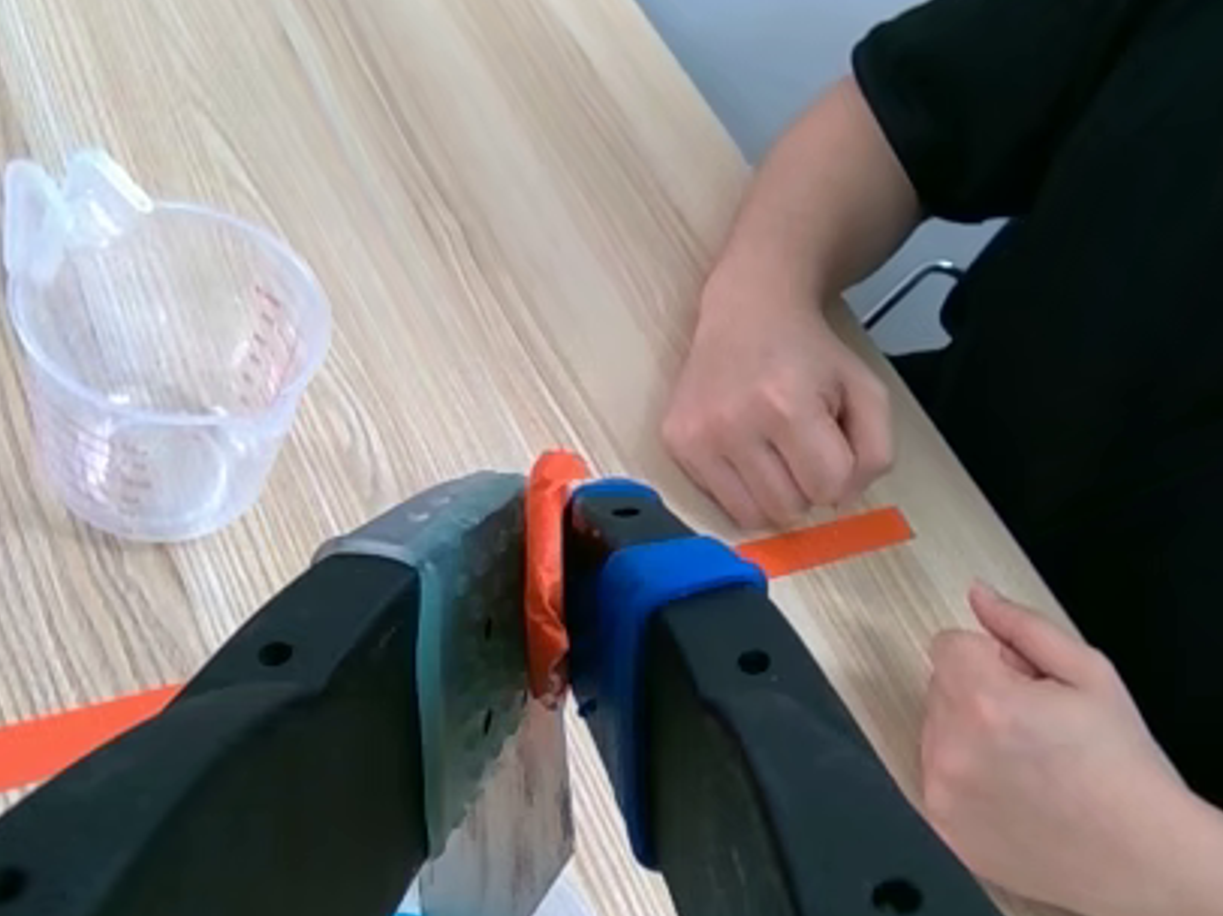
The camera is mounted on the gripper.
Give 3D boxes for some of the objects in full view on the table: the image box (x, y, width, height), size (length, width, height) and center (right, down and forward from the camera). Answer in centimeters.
- clear plastic measuring cup: [3, 151, 328, 391]; [11.0, 9.2, 8.7]; [-15.4, -3.0, 40.7] cm

